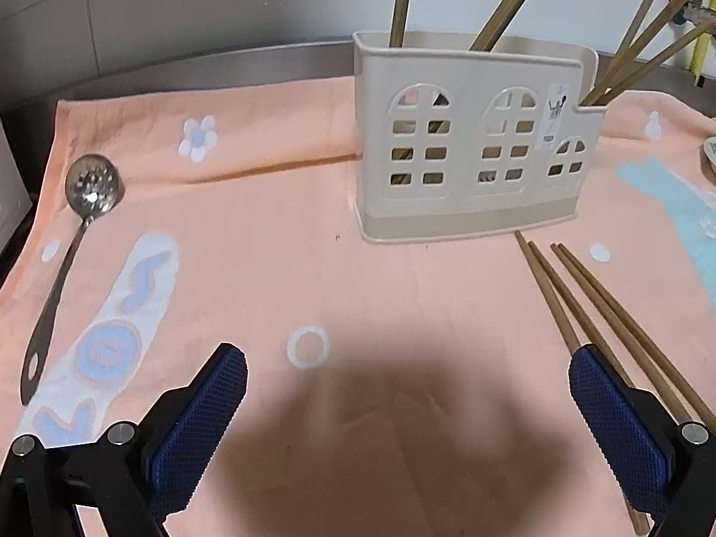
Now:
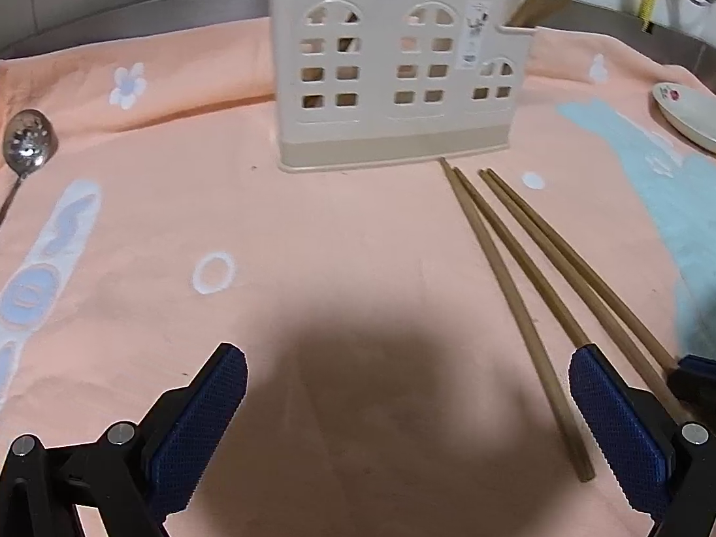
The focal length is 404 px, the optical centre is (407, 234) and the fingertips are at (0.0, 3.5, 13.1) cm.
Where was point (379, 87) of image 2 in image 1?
[464, 167]
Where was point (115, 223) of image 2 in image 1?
[197, 285]
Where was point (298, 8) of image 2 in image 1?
[390, 90]
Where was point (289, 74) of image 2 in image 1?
[378, 152]
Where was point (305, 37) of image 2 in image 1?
[396, 119]
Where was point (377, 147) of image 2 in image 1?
[458, 221]
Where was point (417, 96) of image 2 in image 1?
[499, 175]
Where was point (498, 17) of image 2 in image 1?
[575, 98]
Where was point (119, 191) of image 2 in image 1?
[197, 250]
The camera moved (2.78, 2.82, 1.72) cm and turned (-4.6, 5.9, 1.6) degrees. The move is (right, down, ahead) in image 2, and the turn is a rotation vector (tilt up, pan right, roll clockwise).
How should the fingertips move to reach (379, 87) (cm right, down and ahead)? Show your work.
In image 1: (464, 167)
Lens distortion: too large to triangulate
Depth by eye ~ 25.2 cm
Right of the camera ~ -1.9 cm
Down from the camera ~ -9.7 cm
Offset = (right, down, depth) - fingertips = (-1.9, -9.7, 25.2) - (0.0, 3.5, 13.1) = (-1.9, -13.2, 12.1) cm
If I closed now, would that point be between the fingertips? no
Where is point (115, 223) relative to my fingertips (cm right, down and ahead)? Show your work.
In image 1: (197, 285)
Lens distortion: too large to triangulate
Depth by eye ~ 22.2 cm
Right of the camera ~ -19.9 cm
Down from the camera ~ -0.8 cm
Offset = (right, down, depth) - fingertips = (-19.9, -0.8, 22.2) - (0.0, 3.5, 13.1) = (-19.9, -4.3, 9.1) cm
If I closed now, would that point be between the fingertips? no
